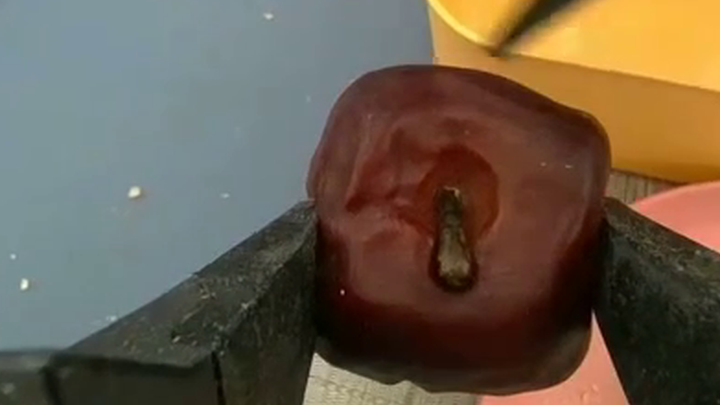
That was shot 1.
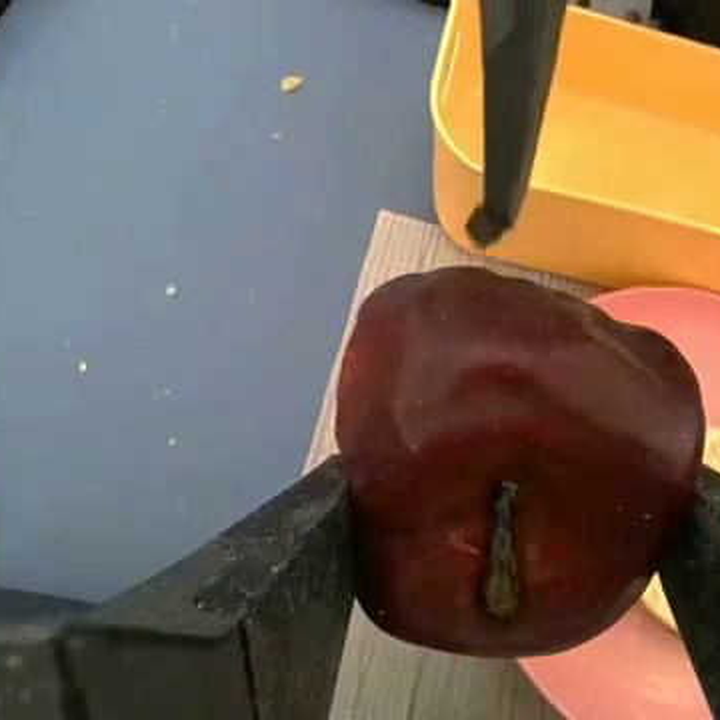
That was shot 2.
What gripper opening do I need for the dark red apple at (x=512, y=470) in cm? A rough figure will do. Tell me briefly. It measures about 5 cm.
